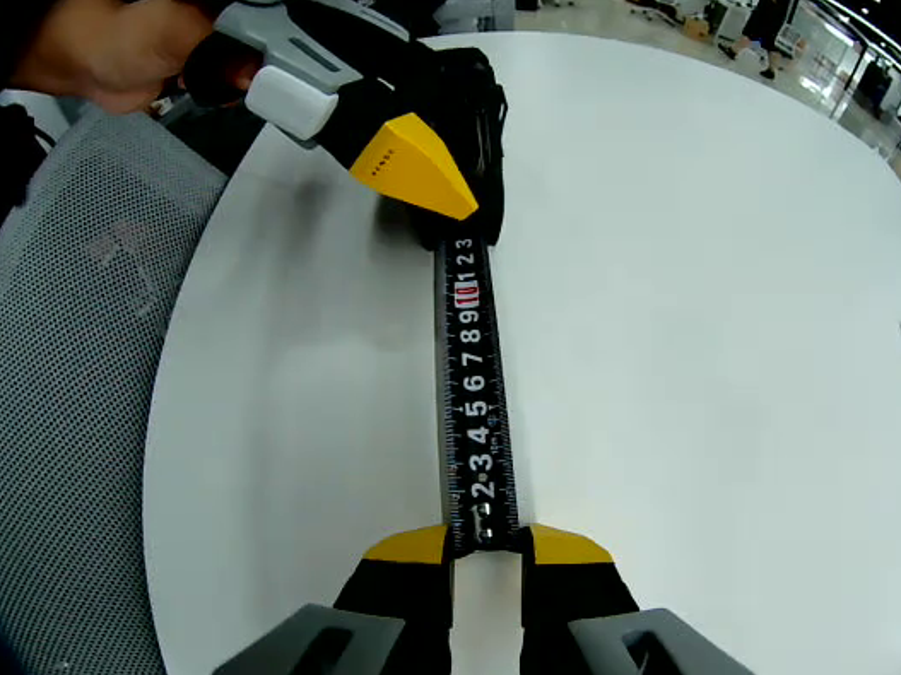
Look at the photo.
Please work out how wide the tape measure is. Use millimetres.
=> Roughly 22 mm.
